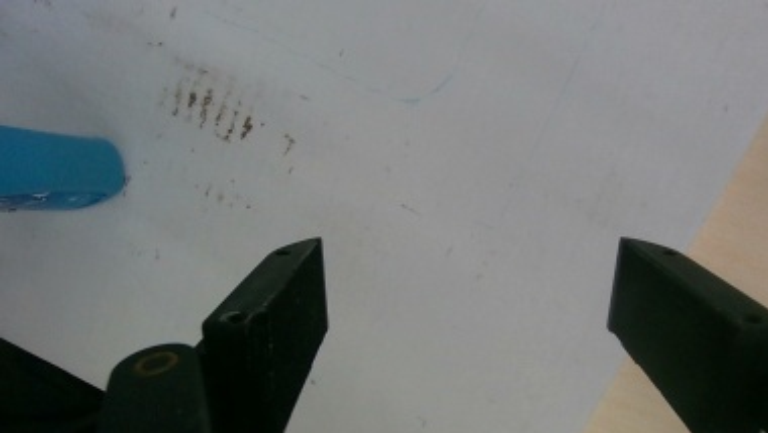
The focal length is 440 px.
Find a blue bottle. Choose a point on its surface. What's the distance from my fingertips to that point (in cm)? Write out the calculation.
Where the fingertips would meet: pixel (462, 268), depth ≈ 11.2 cm
Blue bottle: pixel (61, 168), depth ≈ 26.9 cm
Forward = object depth - fingertip depth = 26.9 - 11.2 = 15.7 cm
Right of the fingertips ≈ -23.5 cm
Down from the fingertips ≈ -5.2 cm
Distance = √(forward² + right² + down²) = √(15.7² + (-23.5)² + (-5.2)²) = 28.7 cm
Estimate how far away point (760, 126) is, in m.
0.297
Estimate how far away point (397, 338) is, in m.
0.319
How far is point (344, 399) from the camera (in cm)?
32.8
